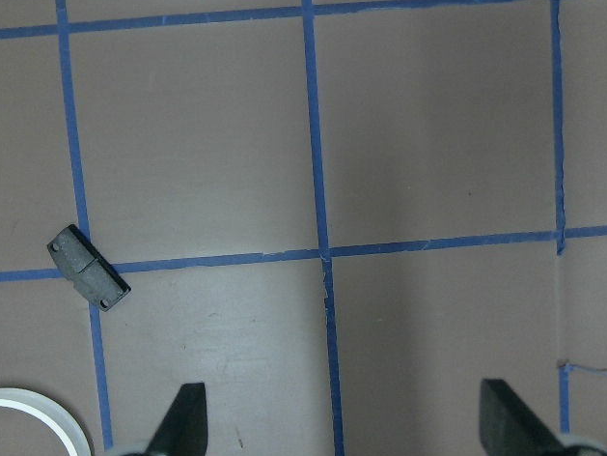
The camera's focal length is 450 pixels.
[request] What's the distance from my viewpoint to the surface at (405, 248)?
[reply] roughly 0.457 m
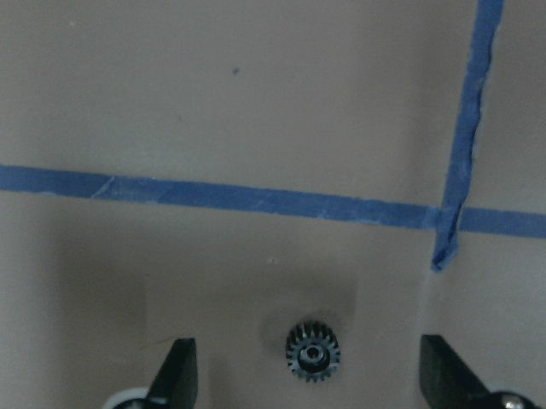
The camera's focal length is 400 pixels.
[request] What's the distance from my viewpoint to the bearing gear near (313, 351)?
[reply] roughly 0.161 m
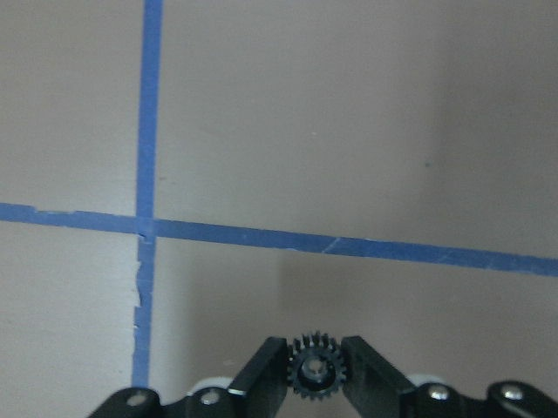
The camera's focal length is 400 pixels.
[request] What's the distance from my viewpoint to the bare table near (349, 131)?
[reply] roughly 0.220 m
